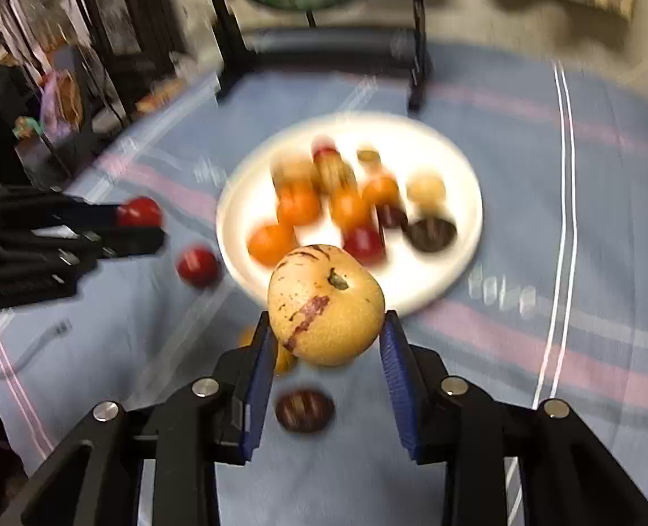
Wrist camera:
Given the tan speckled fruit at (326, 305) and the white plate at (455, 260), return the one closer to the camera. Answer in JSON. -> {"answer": "tan speckled fruit"}
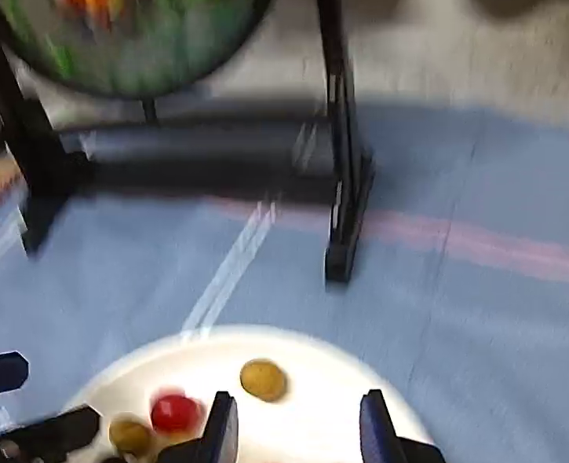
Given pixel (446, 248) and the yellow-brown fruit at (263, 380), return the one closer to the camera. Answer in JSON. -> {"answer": "yellow-brown fruit at (263, 380)"}
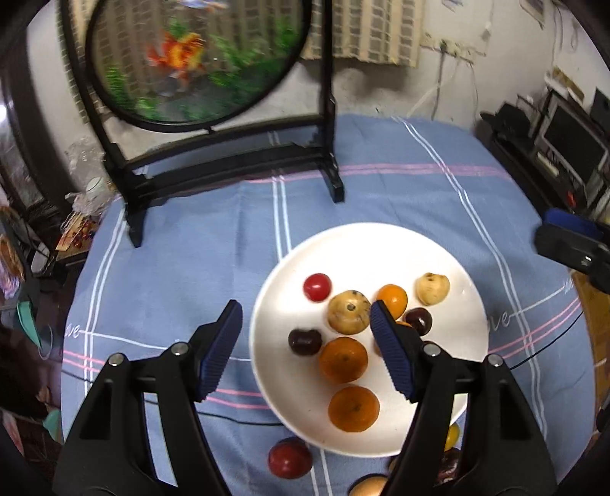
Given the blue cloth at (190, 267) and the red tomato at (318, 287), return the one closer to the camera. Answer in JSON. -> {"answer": "red tomato"}
